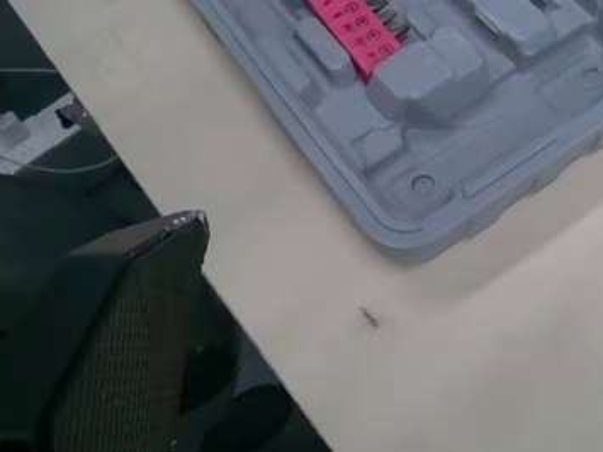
(1) Between the point at x=449, y=145 and the point at x=231, y=274, how far is it in inches? Round it.
Solution: about 3 inches
(2) Which is closer: the point at x=301, y=328, the point at x=135, y=333?
Solution: the point at x=135, y=333
(3) Give an estimate of the distance between the point at x=238, y=218 and the point at x=425, y=99. I need it in inches. Round it.
Solution: about 3 inches
(4) Is the point at x=238, y=218 in excess of 20 inches from the lens?
Solution: no
(5) How far is the point at x=135, y=333 from the point at x=588, y=226 in inches? Round it.
Solution: about 6 inches
(6) Where along the depth axis is the point at x=449, y=145, counting from the camera in inches? Round it.
Solution: about 8 inches
(7) Report the depth value at the point at x=231, y=274. I need it in inches. Round it.
Solution: about 9 inches
